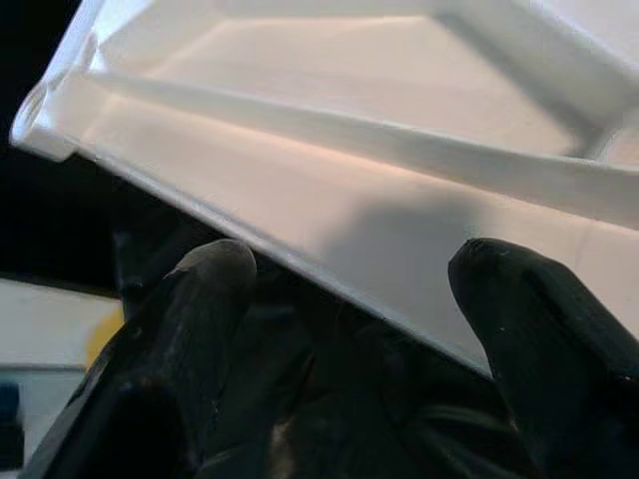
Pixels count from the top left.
The depth of the spot at pixel (250, 279) is 93 millimetres.
Between the spot at pixel (192, 119) and the spot at pixel (577, 357), the one that lies farther from the camera is the spot at pixel (192, 119).
In camera coordinates, the spot at pixel (142, 119) has a depth of 223 millimetres.
Seen from the camera, of the spot at pixel (226, 297) and the spot at pixel (83, 135) the further one is the spot at pixel (83, 135).
